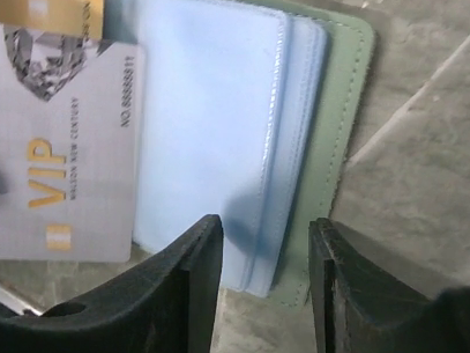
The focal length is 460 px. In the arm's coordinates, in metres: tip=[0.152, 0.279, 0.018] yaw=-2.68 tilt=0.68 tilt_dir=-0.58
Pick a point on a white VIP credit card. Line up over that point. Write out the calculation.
White VIP credit card: at (51, 100)
Where the gripper would land: (274, 221)
Error right in the image: about -0.072 m
Error up in the image: about 0.038 m
Image right, in the arm's axes = (cos(yaw), sin(yaw)) = (cos(-2.68), sin(-2.68)) = (-0.895, -0.445)
Image up, in the arm's axes = (-sin(yaw), cos(yaw)) = (0.445, -0.895)
Move = error right * image right + error up * image up = -0.072 * (-0.895, -0.445) + 0.038 * (0.445, -0.895) = (0.081, -0.002) m
Goal = tip + move = (0.152, 0.279) + (0.081, -0.002) = (0.233, 0.277) m
Length of the move = sqrt(0.081^2 + (-0.002)^2) = 0.081 m
Lined up to begin with (within 0.02 m)? 0.081 >= 0.02, so no
